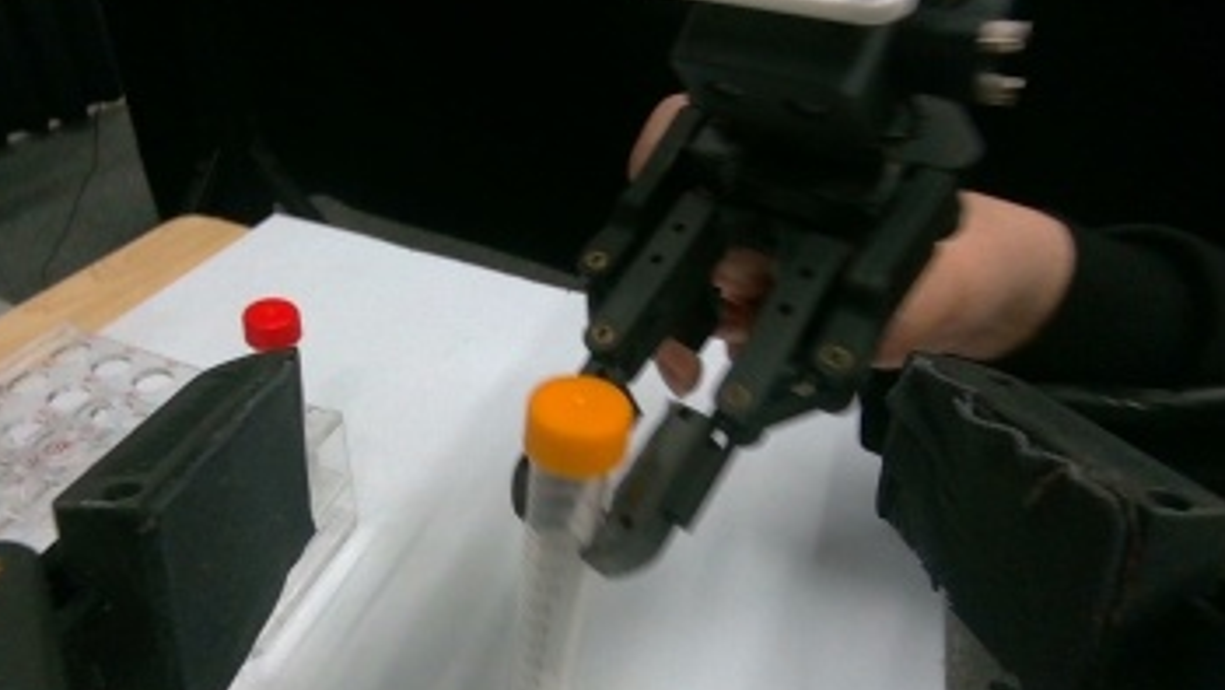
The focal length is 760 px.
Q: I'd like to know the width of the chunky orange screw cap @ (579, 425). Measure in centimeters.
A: That'd be about 1.9 cm.
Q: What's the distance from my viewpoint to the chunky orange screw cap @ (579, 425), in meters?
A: 0.143 m from the camera.
